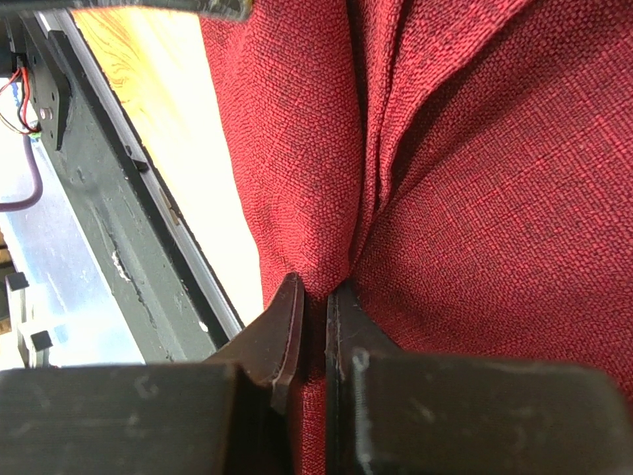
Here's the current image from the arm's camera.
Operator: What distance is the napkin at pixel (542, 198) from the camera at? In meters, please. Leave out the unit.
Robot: 0.096
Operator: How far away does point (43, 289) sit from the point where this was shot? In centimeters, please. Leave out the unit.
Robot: 59.0
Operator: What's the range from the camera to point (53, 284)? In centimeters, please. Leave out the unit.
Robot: 53.7
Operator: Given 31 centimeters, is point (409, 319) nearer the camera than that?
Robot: yes
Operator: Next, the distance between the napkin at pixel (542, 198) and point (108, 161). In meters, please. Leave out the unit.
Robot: 0.283
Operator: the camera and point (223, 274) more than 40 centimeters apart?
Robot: no
